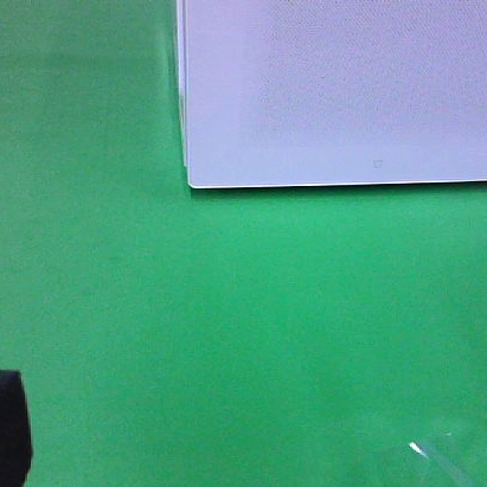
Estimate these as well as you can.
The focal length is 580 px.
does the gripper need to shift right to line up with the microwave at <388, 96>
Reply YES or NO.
YES.
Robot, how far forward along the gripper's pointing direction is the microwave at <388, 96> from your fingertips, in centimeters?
The microwave at <388, 96>: 39.9cm.
